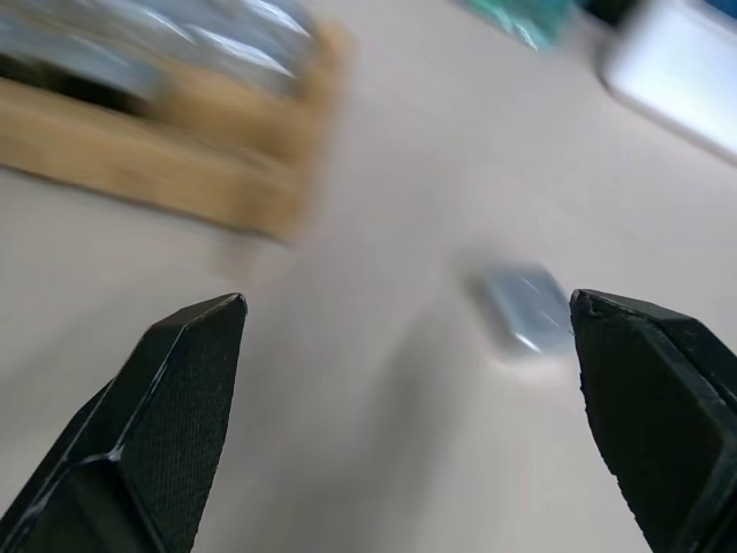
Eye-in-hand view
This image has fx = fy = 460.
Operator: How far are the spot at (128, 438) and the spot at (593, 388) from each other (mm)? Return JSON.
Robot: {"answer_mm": 81}
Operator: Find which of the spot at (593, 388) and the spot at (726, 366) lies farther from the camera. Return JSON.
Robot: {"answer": "spot at (593, 388)"}
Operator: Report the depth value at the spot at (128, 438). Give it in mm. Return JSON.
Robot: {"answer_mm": 56}
